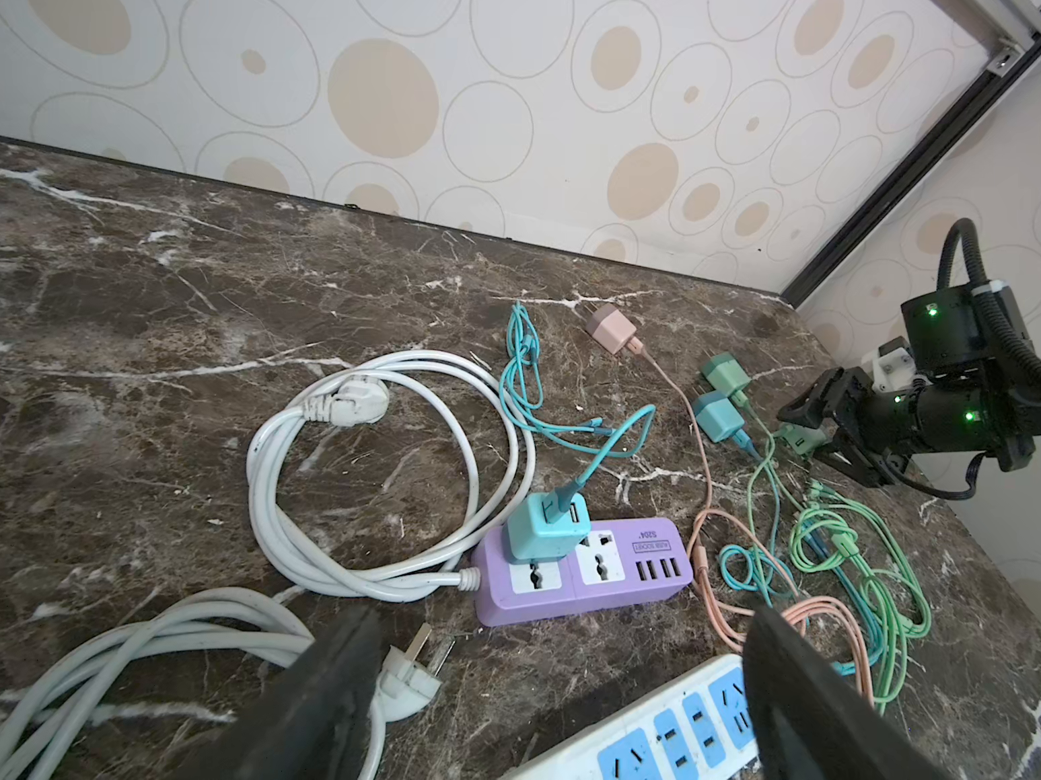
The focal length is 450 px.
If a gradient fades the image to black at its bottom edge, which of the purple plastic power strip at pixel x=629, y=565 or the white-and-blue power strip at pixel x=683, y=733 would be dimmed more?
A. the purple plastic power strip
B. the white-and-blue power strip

B.

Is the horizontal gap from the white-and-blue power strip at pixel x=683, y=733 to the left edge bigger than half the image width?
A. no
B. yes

B.

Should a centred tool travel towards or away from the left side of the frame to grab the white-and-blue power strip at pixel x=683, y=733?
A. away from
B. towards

A.

